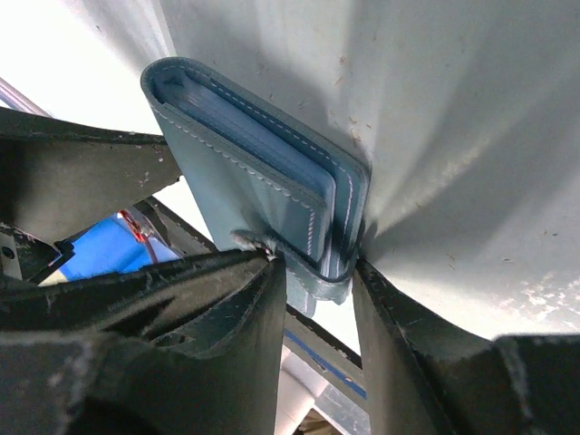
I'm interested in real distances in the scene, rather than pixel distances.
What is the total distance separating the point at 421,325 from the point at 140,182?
126 mm

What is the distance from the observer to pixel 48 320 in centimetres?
9.4

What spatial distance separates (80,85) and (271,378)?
211 millimetres

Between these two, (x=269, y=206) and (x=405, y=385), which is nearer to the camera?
(x=405, y=385)

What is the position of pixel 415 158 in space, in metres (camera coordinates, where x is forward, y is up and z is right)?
(0.085, 0.013, 0.028)

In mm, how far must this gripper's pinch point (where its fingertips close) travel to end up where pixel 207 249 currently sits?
203

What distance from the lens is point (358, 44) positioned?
0.074m

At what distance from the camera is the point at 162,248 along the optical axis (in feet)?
1.552

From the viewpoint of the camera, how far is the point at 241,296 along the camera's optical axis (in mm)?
102

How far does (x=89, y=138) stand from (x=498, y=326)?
0.146 m

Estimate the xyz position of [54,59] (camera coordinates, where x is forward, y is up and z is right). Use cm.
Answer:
(22.8, 8.8, -13.1)

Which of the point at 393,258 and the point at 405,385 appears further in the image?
the point at 393,258

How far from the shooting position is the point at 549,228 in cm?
7.2

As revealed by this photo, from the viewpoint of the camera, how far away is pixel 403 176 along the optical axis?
0.092 m

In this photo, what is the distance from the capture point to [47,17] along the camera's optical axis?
18.6 centimetres

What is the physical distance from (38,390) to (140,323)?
0.076 metres

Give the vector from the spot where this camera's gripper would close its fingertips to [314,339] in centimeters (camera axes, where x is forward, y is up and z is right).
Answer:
(14.2, -7.3, 0.7)

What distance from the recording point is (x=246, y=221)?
0.140m

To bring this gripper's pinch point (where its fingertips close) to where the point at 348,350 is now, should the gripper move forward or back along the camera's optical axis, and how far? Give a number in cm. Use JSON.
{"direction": "forward", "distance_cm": 10.5}

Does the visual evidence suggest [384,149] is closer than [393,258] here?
Yes

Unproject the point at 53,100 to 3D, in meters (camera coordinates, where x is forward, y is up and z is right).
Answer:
(0.314, 0.090, -0.181)

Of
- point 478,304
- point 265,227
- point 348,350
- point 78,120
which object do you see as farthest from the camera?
point 78,120

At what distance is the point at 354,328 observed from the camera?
0.690ft

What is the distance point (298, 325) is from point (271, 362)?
19.7cm

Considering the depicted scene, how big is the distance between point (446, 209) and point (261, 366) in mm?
56

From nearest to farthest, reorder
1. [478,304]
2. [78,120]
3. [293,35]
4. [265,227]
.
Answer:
[293,35] < [478,304] < [265,227] < [78,120]

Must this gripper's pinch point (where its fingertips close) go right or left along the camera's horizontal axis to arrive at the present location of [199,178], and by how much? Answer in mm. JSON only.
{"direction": "left", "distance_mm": 43}
